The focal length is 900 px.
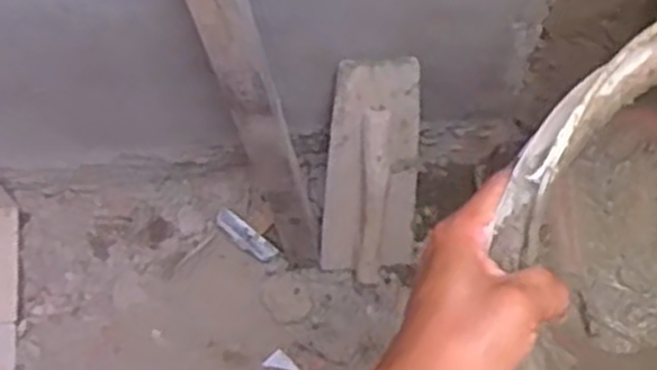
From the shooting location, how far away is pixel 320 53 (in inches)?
47.93

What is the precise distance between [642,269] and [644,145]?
3.29 inches

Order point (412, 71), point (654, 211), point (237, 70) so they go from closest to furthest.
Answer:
1. point (654, 211)
2. point (237, 70)
3. point (412, 71)

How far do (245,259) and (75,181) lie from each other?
317 mm

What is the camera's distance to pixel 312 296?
4.713 ft

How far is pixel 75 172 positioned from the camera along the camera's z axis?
59.72 inches

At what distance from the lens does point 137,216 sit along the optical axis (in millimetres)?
1511

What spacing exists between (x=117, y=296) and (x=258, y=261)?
24.0cm

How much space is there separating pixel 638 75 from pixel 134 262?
1197 mm

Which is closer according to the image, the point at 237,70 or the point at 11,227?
the point at 237,70

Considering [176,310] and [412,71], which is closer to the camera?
[412,71]

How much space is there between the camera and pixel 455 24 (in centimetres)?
114.8

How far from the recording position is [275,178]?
1239 mm

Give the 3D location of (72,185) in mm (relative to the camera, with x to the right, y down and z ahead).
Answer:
(-425, 0, 1518)

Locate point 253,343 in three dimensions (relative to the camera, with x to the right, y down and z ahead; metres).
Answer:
(-0.118, 0.252, 1.441)

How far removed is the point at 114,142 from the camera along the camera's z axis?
4.891 feet

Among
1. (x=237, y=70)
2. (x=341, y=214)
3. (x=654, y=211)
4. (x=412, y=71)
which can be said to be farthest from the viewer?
(x=341, y=214)

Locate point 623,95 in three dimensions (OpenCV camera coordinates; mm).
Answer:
(141, -43, 421)

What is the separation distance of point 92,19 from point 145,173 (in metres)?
0.307

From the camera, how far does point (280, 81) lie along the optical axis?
1.275m

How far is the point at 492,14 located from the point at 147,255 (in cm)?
71.7

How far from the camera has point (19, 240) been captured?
58.84 inches

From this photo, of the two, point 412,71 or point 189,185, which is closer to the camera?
point 412,71
